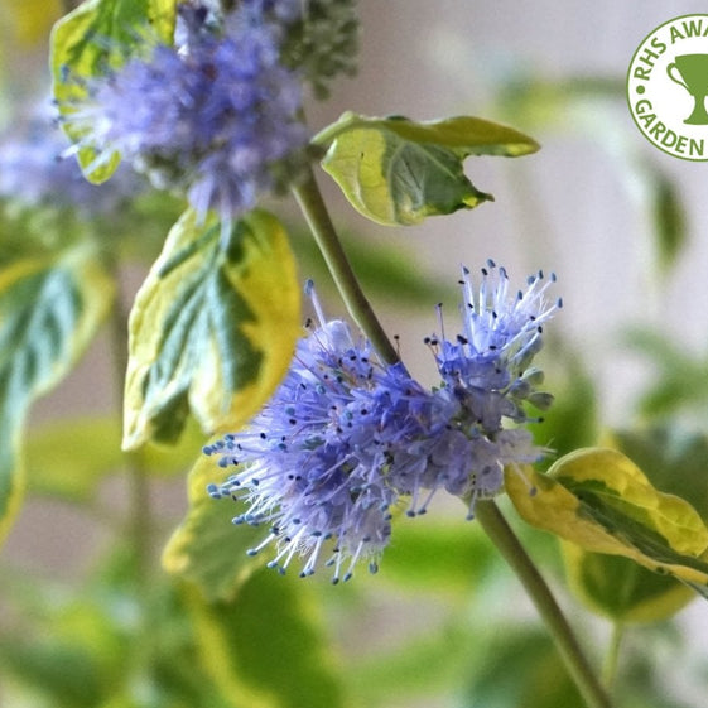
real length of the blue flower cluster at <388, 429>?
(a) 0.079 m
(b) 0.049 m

(b)

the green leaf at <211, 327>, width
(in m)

0.020 m

